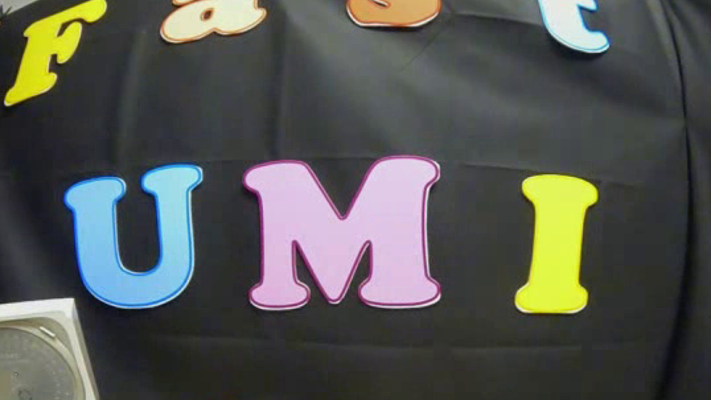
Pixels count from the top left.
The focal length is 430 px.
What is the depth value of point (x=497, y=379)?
Looks like 729 millimetres.

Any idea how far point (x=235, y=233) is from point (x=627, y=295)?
They're about 808 millimetres apart.

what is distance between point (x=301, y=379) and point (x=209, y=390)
Estimated: 200 millimetres.

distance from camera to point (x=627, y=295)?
Somewhere near 748 millimetres.

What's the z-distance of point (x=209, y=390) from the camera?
About 747 millimetres from the camera.

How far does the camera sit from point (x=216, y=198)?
Its depth is about 799 millimetres.

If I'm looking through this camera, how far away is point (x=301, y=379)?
About 745 millimetres.

